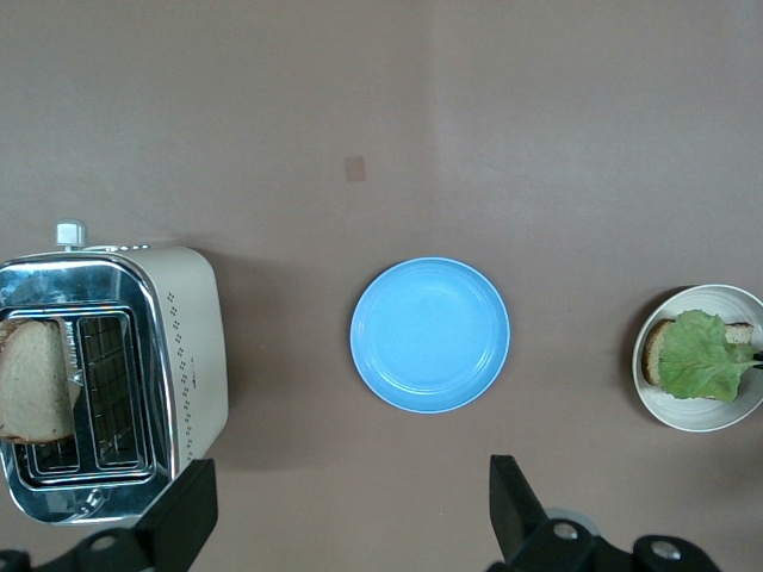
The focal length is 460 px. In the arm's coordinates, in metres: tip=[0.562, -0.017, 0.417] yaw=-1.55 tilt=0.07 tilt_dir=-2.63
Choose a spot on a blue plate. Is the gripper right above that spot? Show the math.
Blue plate: at (430, 333)
Going straight down, the gripper lands at: (365, 292)
Gap right in the picture: about 0.081 m
Gap up in the picture: about -0.057 m
Picture right, in the arm's axes = (cos(yaw), sin(yaw)) = (cos(-1.55), sin(-1.55)) = (0.021, -1.000)
Picture up, in the arm's axes = (-sin(yaw), cos(yaw)) = (1.000, 0.021)
Move = gap right * picture right + gap up * picture up = 0.081 * (0.021, -1.000) + (-0.057) * (1.000, 0.021) = (-0.055, -0.082) m
Goal = tip + move = (0.562, -0.017) + (-0.055, -0.082) = (0.507, -0.099) m
Length of the move = sqrt((-0.055)^2 + (-0.082)^2) = 0.099 m
Lined up (within 0.02 m)? 0.099 >= 0.02, so no
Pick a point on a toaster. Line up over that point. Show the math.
Toaster: at (134, 310)
Going straight down, the gripper lands at: (365, 292)
Gap right in the picture: about -0.198 m
Gap up in the picture: about 0.015 m (measured parallel to the ground, though from here the point appears below the landing spot)
Picture right, in the arm's axes = (cos(yaw), sin(yaw)) = (cos(-1.55), sin(-1.55)) = (0.021, -1.000)
Picture up, in the arm's axes = (-sin(yaw), cos(yaw)) = (1.000, 0.021)
Move = gap right * picture right + gap up * picture up = -0.198 * (0.021, -1.000) + 0.015 * (1.000, 0.021) = (0.011, 0.198) m
Goal = tip + move = (0.562, -0.017) + (0.011, 0.198) = (0.573, 0.181) m
Length of the move = sqrt(0.011^2 + 0.198^2) = 0.198 m
Lined up already (within 0.02 m)? 0.198 >= 0.02, so no
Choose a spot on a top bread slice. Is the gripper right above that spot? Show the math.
Top bread slice: at (36, 404)
Going straight down, the gripper lands at: (365, 292)
Gap right in the picture: about -0.277 m
Gap up in the picture: about -0.059 m
Picture right, in the arm's axes = (cos(yaw), sin(yaw)) = (cos(-1.55), sin(-1.55)) = (0.021, -1.000)
Picture up, in the arm's axes = (-sin(yaw), cos(yaw)) = (1.000, 0.021)
Move = gap right * picture right + gap up * picture up = -0.277 * (0.021, -1.000) + (-0.059) * (1.000, 0.021) = (-0.065, 0.276) m
Goal = tip + move = (0.562, -0.017) + (-0.065, 0.276) = (0.497, 0.259) m
Length of the move = sqrt((-0.065)^2 + 0.276^2) = 0.284 m
Lined up (within 0.02 m)? 0.284 >= 0.02, so no
